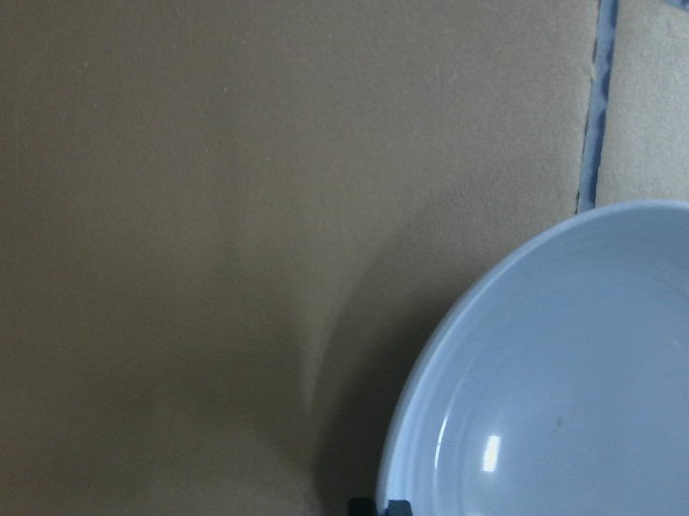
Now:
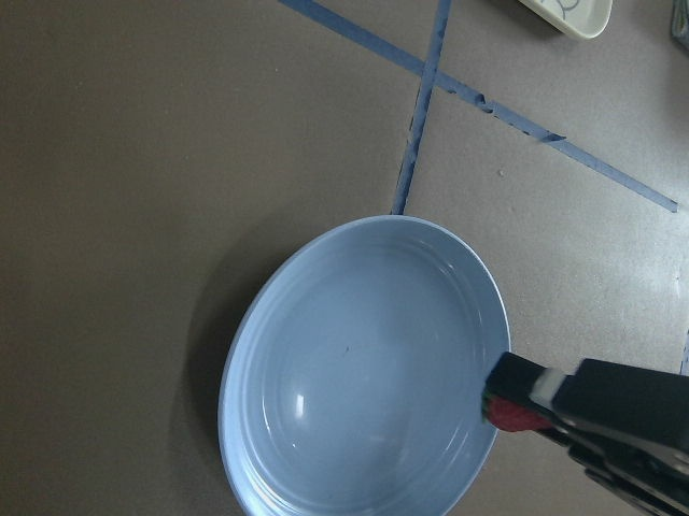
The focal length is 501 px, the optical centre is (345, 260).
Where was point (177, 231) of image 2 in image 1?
[270, 275]
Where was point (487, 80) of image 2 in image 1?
out of view
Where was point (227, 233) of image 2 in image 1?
[345, 266]
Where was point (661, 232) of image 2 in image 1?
out of view
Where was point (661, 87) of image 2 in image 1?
out of view
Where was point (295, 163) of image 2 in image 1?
[432, 142]
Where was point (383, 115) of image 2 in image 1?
[553, 45]
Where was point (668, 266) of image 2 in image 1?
out of view
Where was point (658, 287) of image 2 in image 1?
out of view
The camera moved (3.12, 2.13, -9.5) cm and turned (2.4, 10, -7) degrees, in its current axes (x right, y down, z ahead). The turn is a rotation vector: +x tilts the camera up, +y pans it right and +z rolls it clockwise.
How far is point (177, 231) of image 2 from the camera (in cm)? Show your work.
Same point in image 1: (270, 275)
Lens distortion: small
With the camera's turn undone = (270, 275) rotated by (-2.4, -10, 7) degrees = (175, 282)
Shift in y = 282 - 231 = 51 px
Pixels from centre = 282 - 260 = 22 px
Depth = (focal length · move down - pixels from centre · move ahead) / shift = (501 · 2.13 - 22 · (-9.5)) / 51 = (1067.13 - (-209)) / 51 = 1276.13 / 51 = 25.0 cm
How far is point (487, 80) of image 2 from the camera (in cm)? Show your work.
Same point in image 1: out of view, so can't triangulate
Estimated depth ≈ 34.4 cm
